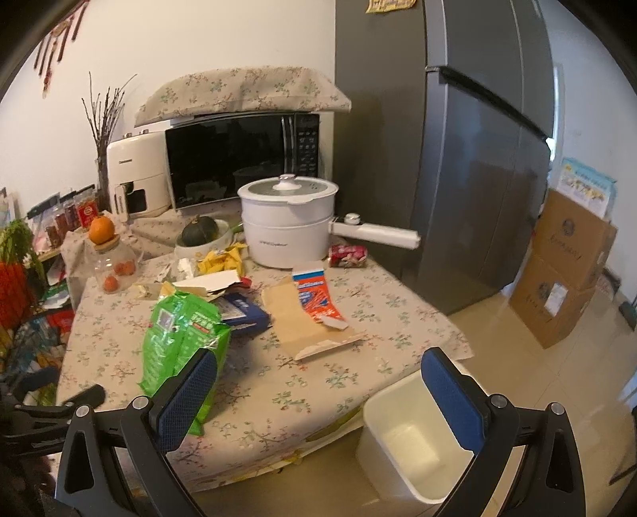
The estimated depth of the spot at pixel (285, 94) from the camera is fifty-two centimetres.
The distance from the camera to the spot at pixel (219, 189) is sixty-two centimetres.
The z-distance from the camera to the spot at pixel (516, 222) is seventy-four centimetres.
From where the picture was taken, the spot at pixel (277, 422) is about twenty-seven centimetres away.
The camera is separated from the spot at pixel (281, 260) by fifty-five centimetres.
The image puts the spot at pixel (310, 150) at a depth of sixty-five centimetres.
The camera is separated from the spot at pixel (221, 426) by twenty-six centimetres.
